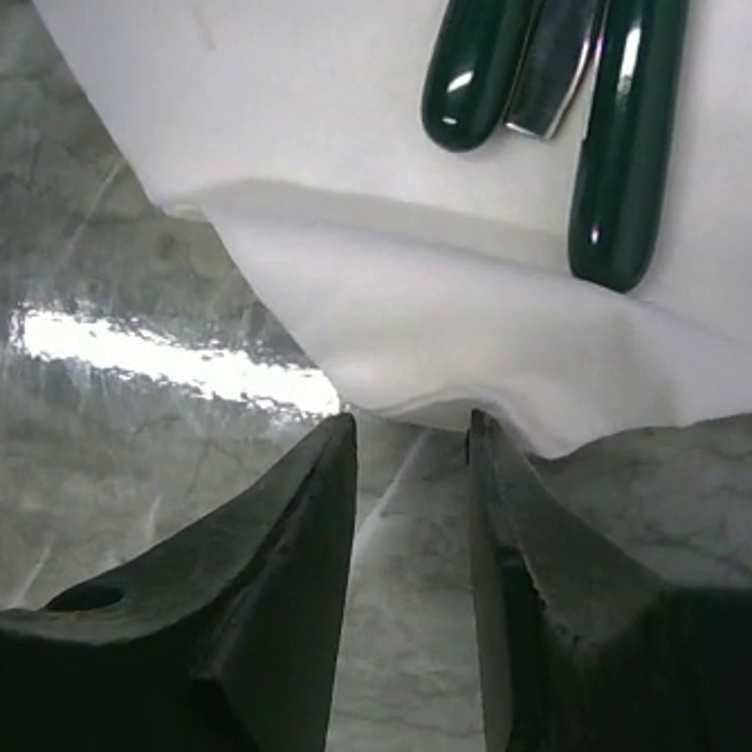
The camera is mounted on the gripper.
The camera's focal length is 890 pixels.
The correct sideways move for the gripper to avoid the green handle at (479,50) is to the left.
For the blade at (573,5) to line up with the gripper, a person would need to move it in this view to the left.
